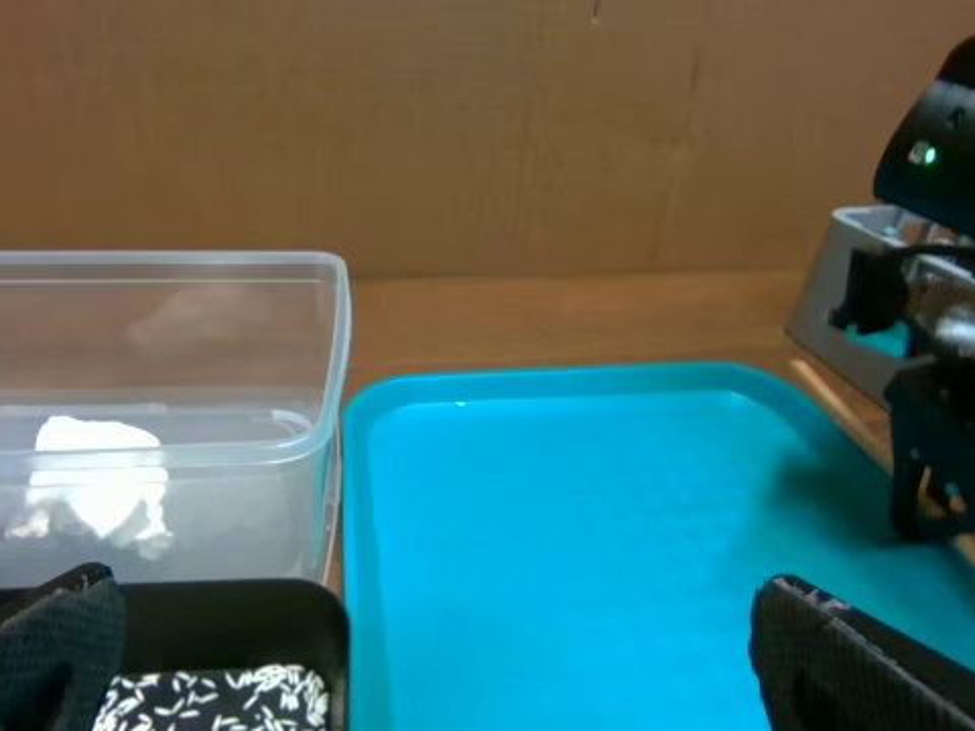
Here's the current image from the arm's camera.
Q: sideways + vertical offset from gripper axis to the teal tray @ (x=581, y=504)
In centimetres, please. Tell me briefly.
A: Move 7.6 centimeters right and 15.0 centimeters down.
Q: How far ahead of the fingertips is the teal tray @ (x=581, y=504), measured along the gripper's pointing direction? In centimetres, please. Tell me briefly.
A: 21.6 centimeters or so.
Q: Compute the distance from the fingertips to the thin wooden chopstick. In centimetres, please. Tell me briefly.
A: Looks like 44.9 centimeters.
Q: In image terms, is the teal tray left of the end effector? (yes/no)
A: No.
